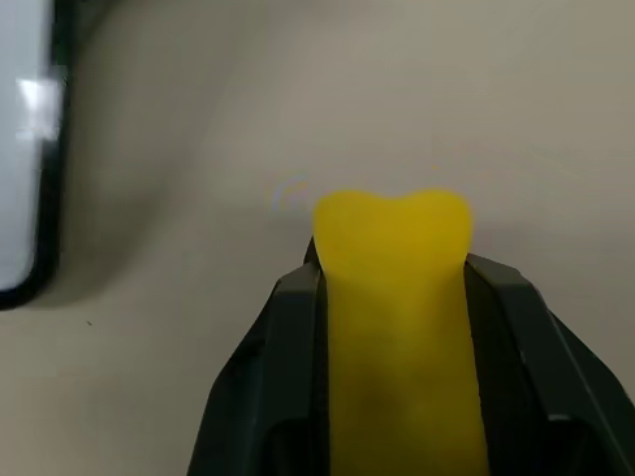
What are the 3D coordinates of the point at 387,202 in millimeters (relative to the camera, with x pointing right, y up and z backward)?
(14, 7, -99)

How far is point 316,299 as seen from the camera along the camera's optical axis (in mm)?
79

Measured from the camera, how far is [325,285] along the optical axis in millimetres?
89

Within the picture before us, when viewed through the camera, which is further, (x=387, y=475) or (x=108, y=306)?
(x=108, y=306)

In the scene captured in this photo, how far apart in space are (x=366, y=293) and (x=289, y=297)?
0.63 inches

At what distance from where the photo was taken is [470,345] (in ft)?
0.28

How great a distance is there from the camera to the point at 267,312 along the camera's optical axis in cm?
7.8

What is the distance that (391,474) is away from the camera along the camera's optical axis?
3.14 inches

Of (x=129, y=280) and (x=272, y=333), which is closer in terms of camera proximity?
(x=272, y=333)

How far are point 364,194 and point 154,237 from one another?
0.161 ft

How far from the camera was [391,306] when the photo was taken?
0.09 m

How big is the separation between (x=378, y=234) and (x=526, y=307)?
31 mm

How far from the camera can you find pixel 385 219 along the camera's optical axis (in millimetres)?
97

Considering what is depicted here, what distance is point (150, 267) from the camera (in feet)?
0.38

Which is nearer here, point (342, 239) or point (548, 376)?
point (548, 376)

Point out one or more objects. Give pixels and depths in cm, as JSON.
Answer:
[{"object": "small yellow eraser block", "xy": [393, 360], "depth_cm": 8.5}]

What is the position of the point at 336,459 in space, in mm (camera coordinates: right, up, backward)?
(3, -34, -79)
